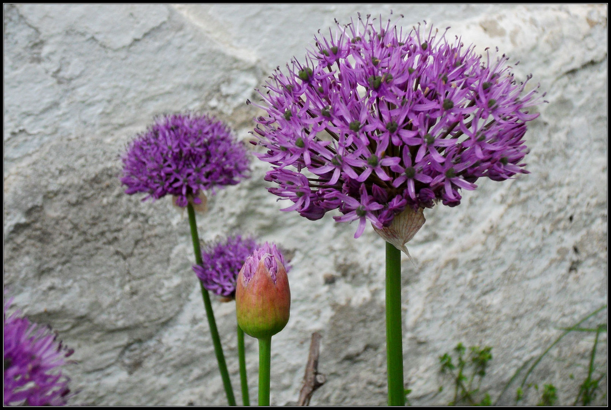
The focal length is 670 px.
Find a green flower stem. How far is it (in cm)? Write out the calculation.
Position in the image: (393, 327)
Endpoints: (389, 243), (396, 404)
Size in pixels = sqrt((396 - 389)^2 + (404 - 243)^2) = 161 px
True size ≈ 6.7 cm
Distance = focal length * true size / size in pixels = 670 * 6.7 / 161 = 27.9 cm
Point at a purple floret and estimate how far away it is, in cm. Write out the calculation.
Position in the image: (389, 123)
Endpoints: (257, 143), (538, 101)
Size in pixels = sqrt((538 - 257)^2 + (143 - 101)^2) = 284 px
True size ≈ 11.9 cm
Distance = focal length * true size / size in pixels = 670 * 11.9 / 284 = 28.1 cm
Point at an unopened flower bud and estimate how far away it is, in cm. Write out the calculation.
Position in the image: (263, 293)
Endpoints: (261, 337), (266, 242)
Size in pixels = sqrt((266 - 261)^2 + (337 - 242)^2) = 95 px
True size ≈ 3.9 cm
Distance = focal length * true size / size in pixels = 670 * 3.9 / 95 = 27.5 cm
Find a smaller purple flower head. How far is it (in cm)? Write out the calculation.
Position in the image: (183, 158)
Endpoints: (123, 167), (246, 150)
Size in pixels = sqrt((246 - 123)^2 + (167 - 150)^2) = 124 px
True size ≈ 7.3 cm
Distance = focal length * true size / size in pixels = 670 * 7.3 / 124 = 39.4 cm
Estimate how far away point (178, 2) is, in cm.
49.5
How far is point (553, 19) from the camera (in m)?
0.563
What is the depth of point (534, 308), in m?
0.591
